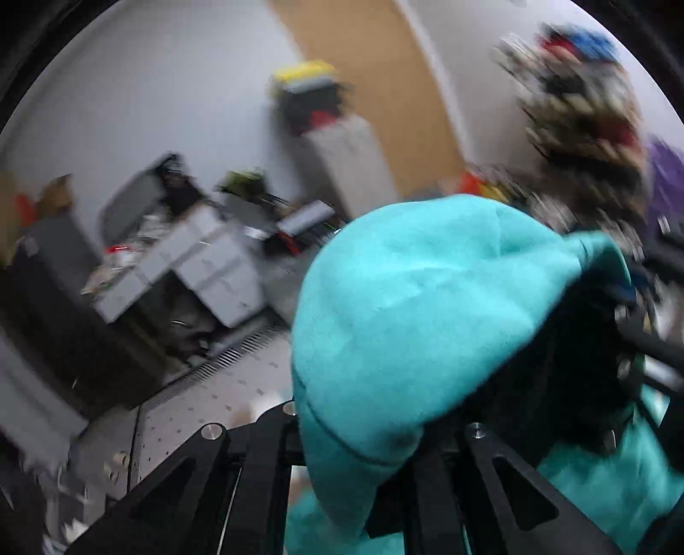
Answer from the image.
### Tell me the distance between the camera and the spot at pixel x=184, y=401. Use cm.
about 118 cm

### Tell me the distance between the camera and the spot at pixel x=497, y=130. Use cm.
about 122 cm

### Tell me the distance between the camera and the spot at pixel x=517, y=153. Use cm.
about 119 cm

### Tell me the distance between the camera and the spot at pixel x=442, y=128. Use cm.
about 162 cm

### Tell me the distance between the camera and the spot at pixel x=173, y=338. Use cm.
about 135 cm

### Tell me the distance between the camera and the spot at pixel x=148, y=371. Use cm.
about 130 cm

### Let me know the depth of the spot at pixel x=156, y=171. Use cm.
about 92 cm

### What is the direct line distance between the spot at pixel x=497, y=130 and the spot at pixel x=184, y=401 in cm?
about 249 cm

